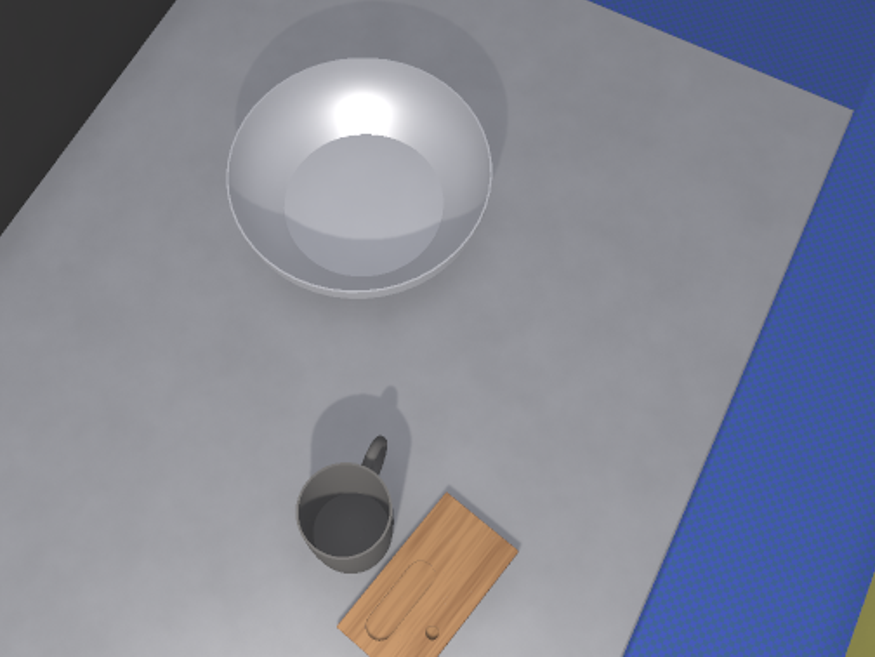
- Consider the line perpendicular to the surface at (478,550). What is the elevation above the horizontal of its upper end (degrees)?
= 90
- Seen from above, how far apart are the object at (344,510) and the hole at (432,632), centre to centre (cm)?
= 11.4
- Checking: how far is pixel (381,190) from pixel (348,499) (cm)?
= 31.6
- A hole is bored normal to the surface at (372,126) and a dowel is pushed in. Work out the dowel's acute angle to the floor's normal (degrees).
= 37
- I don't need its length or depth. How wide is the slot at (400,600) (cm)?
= 2.5
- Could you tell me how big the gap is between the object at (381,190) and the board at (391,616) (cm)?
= 18.7
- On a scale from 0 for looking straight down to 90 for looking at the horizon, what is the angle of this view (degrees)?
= 20
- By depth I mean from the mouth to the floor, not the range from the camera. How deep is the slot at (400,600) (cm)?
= 0.5
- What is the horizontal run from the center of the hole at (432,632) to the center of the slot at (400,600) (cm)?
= 3.9
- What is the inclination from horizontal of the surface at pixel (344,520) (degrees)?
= 0
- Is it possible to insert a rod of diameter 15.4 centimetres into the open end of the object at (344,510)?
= no
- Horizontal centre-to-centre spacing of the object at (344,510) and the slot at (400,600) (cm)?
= 7.6
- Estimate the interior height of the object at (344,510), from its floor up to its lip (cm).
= 9.3
